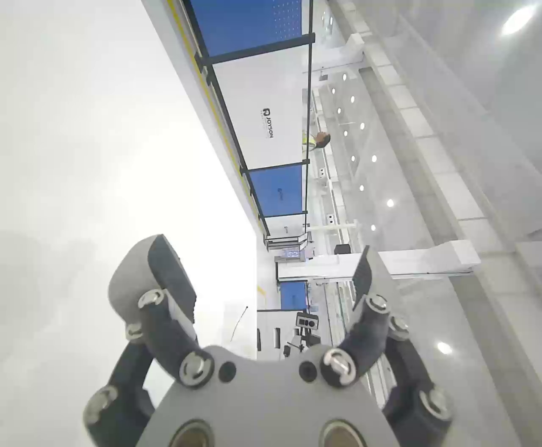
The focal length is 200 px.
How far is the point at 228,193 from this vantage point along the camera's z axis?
59.1 cm

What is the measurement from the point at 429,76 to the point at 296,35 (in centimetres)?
290.8

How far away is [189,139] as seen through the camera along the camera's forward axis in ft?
1.23

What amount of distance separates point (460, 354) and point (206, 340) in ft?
12.97

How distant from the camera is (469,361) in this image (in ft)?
8.21

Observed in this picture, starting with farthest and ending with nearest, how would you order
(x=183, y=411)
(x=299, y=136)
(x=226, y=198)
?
(x=299, y=136) > (x=226, y=198) > (x=183, y=411)

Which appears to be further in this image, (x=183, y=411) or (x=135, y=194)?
(x=135, y=194)

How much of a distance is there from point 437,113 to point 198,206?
418.5 cm

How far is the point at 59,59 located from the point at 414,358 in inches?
12.78

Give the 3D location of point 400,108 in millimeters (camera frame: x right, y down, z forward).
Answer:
(2395, -2297, 3408)

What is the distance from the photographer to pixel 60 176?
16.0 centimetres

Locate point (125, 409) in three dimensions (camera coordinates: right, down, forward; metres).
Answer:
(-0.046, 0.056, 0.060)

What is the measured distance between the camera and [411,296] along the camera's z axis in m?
3.61

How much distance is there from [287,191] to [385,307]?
3.31m

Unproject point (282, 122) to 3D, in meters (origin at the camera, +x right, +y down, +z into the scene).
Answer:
(0.183, -1.340, 2.262)

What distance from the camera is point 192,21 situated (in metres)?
1.51

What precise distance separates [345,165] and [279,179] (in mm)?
3453

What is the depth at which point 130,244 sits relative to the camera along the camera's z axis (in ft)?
0.75

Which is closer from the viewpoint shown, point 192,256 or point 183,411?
point 183,411

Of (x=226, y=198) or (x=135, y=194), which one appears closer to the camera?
(x=135, y=194)

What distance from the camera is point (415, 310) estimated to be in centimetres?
351.4

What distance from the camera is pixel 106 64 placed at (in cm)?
20.5

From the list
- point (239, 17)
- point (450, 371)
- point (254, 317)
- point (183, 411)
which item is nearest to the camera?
point (183, 411)
